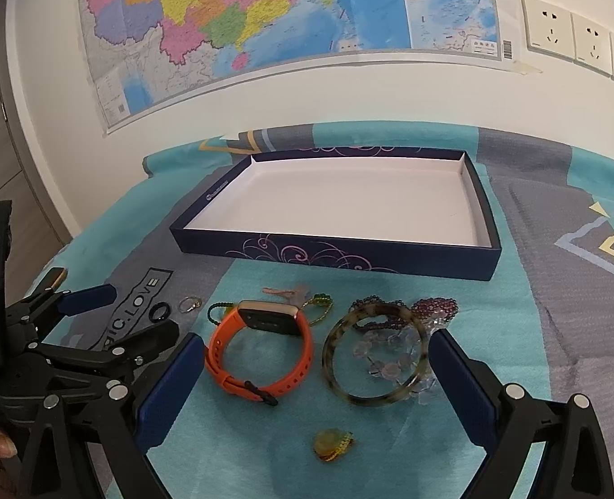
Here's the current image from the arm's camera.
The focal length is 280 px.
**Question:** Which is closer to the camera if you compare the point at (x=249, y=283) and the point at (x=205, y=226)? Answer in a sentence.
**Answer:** Between the point at (x=249, y=283) and the point at (x=205, y=226), the lens is nearest to the point at (x=249, y=283).

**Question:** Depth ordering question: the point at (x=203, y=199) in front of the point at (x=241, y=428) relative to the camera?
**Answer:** no

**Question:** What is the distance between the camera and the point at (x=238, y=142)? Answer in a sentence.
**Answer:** The point at (x=238, y=142) sits 46.5 cm from the camera.

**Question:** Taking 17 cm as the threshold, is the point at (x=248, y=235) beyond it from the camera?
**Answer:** yes

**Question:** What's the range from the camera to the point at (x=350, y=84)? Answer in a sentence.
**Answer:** In camera coordinates, the point at (x=350, y=84) has a depth of 35.9 cm.

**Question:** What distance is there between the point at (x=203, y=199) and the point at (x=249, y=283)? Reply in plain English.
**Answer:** Straight-line distance, the point at (x=203, y=199) to the point at (x=249, y=283): 14.2 cm.

